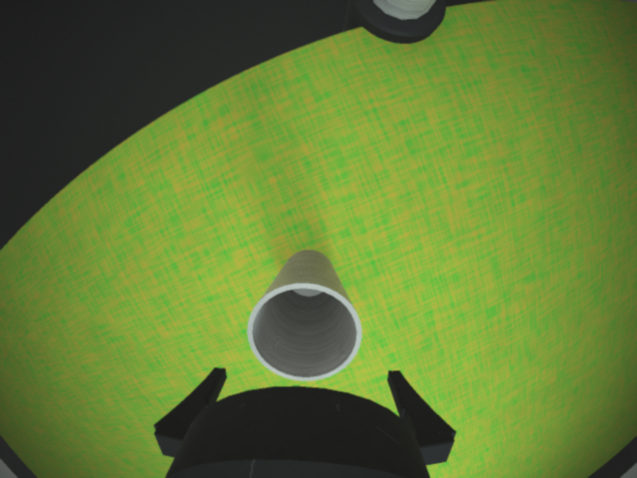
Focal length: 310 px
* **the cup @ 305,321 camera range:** 0.239 meters.
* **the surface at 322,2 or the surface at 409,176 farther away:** The surface at 322,2.
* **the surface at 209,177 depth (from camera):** 0.260 meters.
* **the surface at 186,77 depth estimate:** 0.779 meters.
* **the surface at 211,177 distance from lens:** 0.260 meters.
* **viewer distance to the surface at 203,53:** 0.764 meters.
